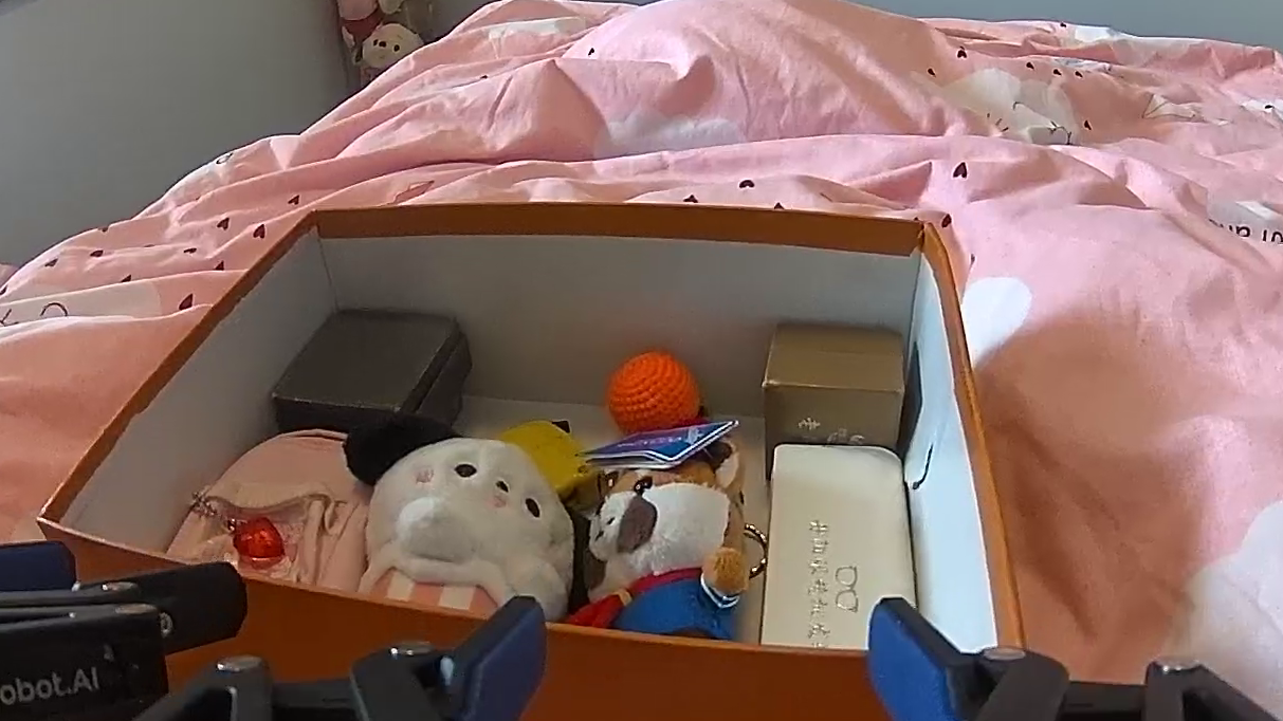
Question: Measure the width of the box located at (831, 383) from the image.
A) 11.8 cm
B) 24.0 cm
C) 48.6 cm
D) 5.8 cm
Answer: D) 5.8 cm

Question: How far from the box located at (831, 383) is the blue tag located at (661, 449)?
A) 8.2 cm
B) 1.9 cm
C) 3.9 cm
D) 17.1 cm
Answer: A) 8.2 cm

